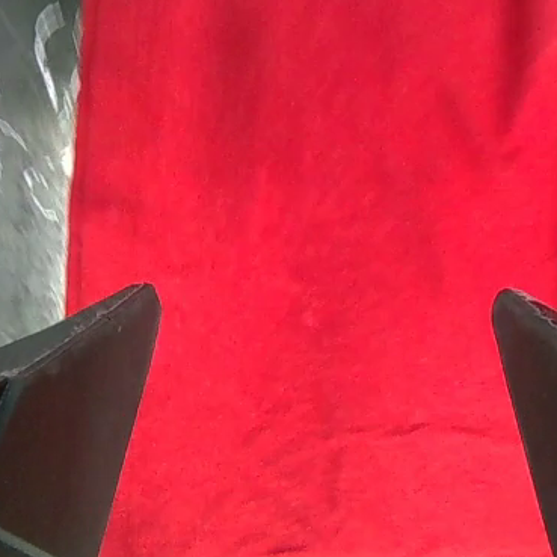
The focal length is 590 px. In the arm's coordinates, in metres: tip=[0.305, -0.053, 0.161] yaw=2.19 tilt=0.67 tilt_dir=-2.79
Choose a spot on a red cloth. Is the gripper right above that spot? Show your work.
Red cloth: pixel (388, 91)
Where the gripper would land: (268, 202)
Gap right in the image ≈ 0.059 m
Gap up in the image ≈ 0.053 m
Image right, in the arm's axes = (cos(yaw), sin(yaw)) = (cos(2.19), sin(2.19)) = (-0.580, 0.814)
Image up, in the arm's axes = (-sin(yaw), cos(yaw)) = (-0.814, -0.580)
Move = gap right × image right + gap up × image up = 0.059 × (-0.580, 0.814) + 0.053 × (-0.814, -0.580) = (-0.077, 0.017) m
Target = tip + move = (0.305, -0.053) + (-0.077, 0.017) = (0.228, -0.036) m
Distance to move = √((-0.077)² + 0.017²) = 0.079 m
Lined up (within 0.02 m)? 0.079 ≥ 0.02, so no
